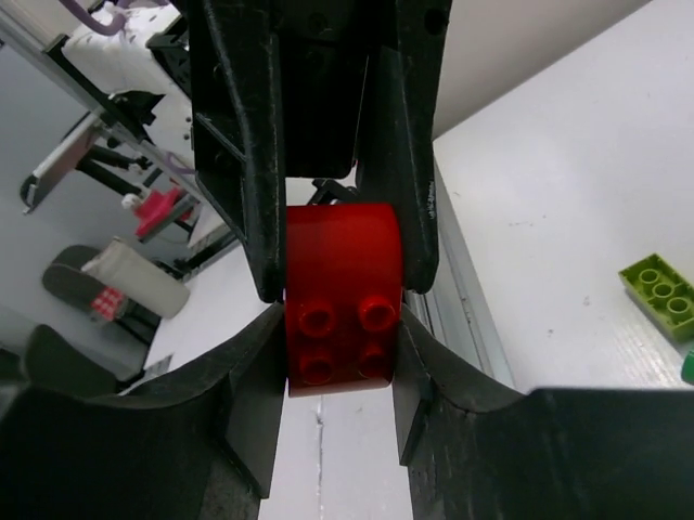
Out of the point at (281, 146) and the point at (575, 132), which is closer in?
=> the point at (281, 146)
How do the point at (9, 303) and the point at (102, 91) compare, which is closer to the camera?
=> the point at (102, 91)
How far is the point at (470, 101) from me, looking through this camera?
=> 70.8 centimeters
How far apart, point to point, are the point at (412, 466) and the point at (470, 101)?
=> 71.3 centimeters
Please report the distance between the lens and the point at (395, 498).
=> 36.3 centimeters
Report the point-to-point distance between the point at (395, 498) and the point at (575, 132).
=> 44.4 centimeters
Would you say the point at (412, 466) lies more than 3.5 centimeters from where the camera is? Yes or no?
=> yes
